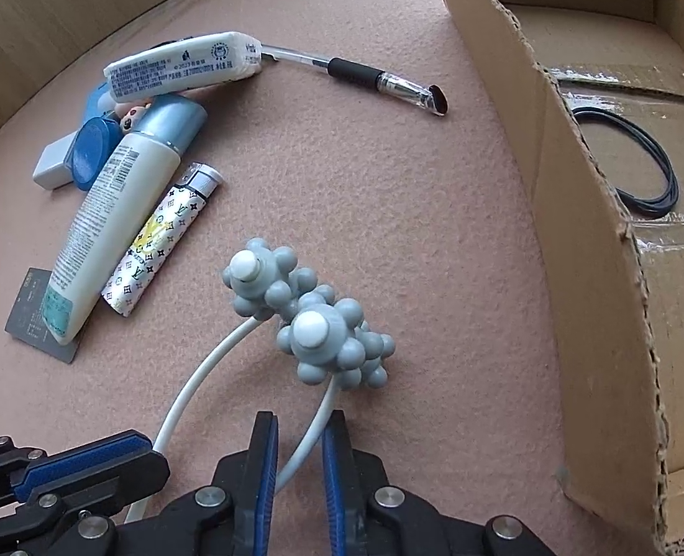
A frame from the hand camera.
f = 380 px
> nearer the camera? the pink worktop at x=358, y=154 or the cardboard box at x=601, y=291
The cardboard box
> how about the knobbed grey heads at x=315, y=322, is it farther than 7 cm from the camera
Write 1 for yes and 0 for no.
1
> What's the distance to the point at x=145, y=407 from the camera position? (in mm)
144 mm
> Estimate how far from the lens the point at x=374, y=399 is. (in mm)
123 mm
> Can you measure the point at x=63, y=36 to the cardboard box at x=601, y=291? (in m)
0.567 m
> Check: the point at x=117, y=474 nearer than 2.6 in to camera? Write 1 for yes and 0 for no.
0
